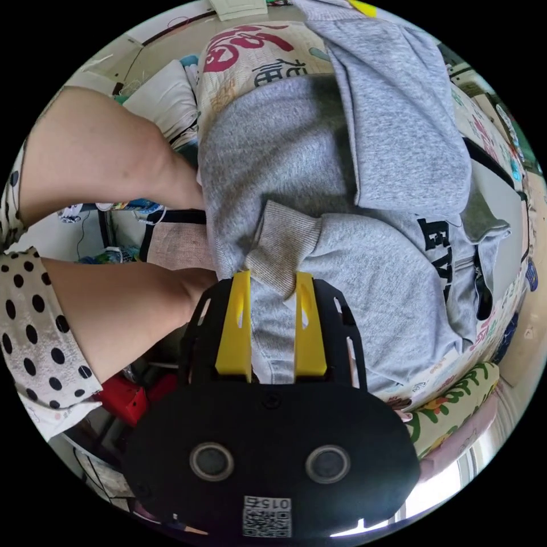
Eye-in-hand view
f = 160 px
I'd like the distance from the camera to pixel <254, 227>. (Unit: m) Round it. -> The distance between the lens and pixel <254, 227> is 0.19 m.
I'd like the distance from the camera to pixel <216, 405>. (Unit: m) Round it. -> The distance between the lens and pixel <216, 405> is 0.04 m.
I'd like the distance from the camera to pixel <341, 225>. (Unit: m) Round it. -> The distance between the lens and pixel <341, 225> is 0.15 m.
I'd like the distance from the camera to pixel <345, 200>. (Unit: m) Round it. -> The distance between the lens and pixel <345, 200> is 0.17 m.
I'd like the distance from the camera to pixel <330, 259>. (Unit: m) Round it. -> The distance between the lens and pixel <330, 259> is 0.19 m.
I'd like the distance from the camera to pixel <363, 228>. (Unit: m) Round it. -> The distance between the lens and pixel <363, 228> is 0.15 m.
